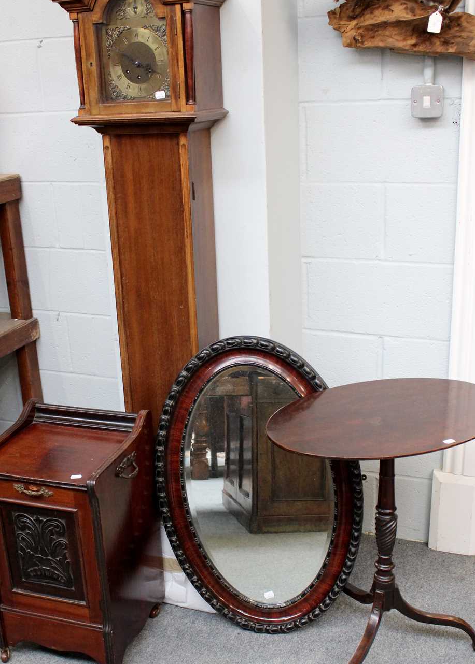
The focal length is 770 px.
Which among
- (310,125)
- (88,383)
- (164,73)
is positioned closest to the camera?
(164,73)

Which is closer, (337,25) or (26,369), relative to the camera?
(337,25)

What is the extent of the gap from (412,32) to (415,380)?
0.87 metres

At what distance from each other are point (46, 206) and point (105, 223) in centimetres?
25

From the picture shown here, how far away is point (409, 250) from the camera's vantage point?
7.14ft

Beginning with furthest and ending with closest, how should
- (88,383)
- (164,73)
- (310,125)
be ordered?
(88,383)
(310,125)
(164,73)

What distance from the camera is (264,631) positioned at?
2.05 metres

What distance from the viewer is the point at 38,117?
243cm

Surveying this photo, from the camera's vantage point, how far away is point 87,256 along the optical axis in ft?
8.26

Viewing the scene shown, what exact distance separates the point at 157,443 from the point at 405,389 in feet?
2.16

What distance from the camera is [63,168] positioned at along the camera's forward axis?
245 cm

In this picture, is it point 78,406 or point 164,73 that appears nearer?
point 164,73

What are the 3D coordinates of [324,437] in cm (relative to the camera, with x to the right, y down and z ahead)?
(19, 23, 167)

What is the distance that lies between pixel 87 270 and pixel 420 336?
108 centimetres

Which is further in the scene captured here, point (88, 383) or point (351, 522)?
point (88, 383)

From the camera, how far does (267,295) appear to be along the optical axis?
211cm

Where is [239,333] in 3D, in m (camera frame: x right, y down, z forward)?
(0.01, 0.01, 2.17)

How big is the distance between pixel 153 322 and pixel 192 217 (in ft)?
0.98

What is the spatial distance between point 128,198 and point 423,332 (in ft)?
3.04

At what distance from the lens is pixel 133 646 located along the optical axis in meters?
2.04

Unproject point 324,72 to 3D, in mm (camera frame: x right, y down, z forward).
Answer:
(239, -713, 2124)

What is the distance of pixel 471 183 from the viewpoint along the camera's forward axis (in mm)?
2037

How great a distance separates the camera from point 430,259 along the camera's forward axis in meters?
2.16
